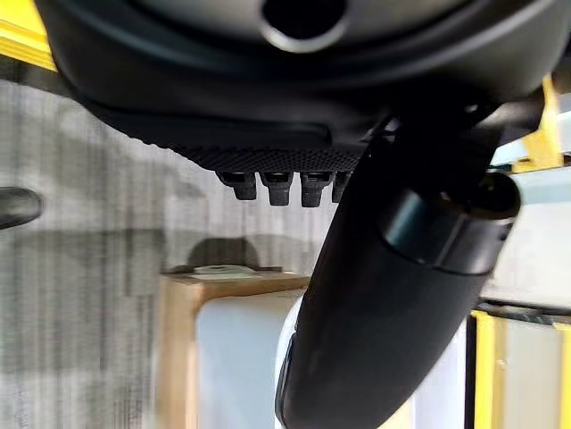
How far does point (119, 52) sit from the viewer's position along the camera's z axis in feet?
0.139

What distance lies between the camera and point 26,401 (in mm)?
448

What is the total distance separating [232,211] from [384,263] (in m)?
0.669

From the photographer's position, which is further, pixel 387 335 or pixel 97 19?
pixel 387 335

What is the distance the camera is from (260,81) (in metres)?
0.046

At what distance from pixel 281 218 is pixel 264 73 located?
75.8 cm

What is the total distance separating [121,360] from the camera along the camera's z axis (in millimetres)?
541

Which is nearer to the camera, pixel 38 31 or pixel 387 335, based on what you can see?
pixel 387 335

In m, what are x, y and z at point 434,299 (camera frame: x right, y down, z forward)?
(0.028, 0.015, 0.055)

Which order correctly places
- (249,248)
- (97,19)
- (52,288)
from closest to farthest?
(97,19), (52,288), (249,248)

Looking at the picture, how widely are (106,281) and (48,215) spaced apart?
0.156m

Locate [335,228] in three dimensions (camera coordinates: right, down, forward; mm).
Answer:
(9, 0, 62)

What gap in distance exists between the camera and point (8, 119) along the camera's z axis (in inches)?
17.59

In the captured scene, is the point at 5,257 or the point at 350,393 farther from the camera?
the point at 5,257

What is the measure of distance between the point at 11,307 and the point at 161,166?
1.176 feet

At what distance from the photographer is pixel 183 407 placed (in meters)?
0.465

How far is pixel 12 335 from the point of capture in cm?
44.3

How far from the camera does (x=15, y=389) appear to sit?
440mm

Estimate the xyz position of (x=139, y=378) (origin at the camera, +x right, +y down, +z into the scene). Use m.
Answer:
(-0.330, 0.312, 0.559)

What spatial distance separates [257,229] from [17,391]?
21.47 inches

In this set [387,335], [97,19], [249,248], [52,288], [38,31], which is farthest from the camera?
[249,248]

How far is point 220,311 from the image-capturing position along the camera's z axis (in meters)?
0.384

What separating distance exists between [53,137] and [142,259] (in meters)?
0.274
